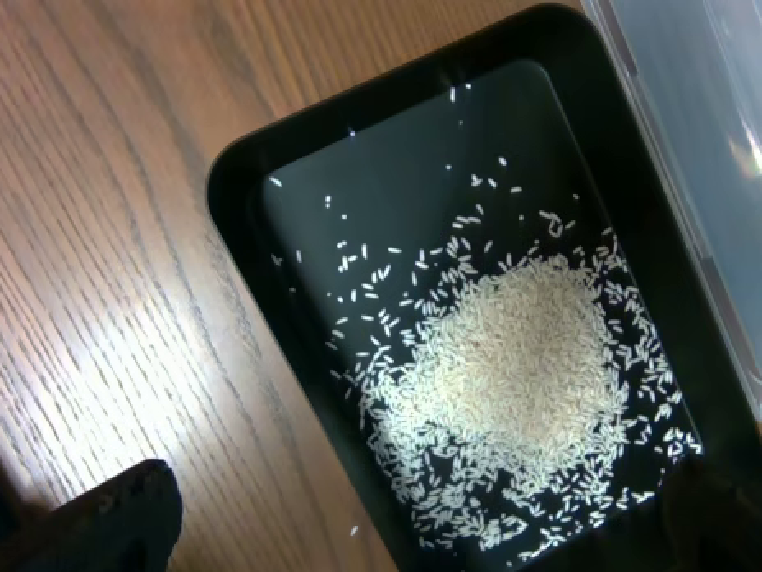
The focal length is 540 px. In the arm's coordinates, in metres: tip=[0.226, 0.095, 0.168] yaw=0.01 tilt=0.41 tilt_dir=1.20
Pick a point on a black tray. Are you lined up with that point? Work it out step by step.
Black tray: pixel (542, 115)
Going straight down, the gripper lands at: (359, 338)
Offset right in the image ≈ 0.091 m
Offset up in the image ≈ 0.113 m
Image right, in the arm's axes = (cos(yaw), sin(yaw)) = (cos(0.01), sin(0.01)) = (1.000, 0.010)
Image up, in the arm's axes = (-sin(yaw), cos(yaw)) = (-0.010, 1.000)
Move = offset right × image right + offset up × image up = 0.091 × (1.000, 0.010) + 0.113 × (-0.010, 1.000) = (0.090, 0.114) m
Target = tip + move = (0.226, 0.095) + (0.090, 0.114) = (0.316, 0.209) m
Distance to move = √(0.090² + 0.114²) = 0.145 m
Lined up (within 0.02 m)? 0.145 ≥ 0.02, so no
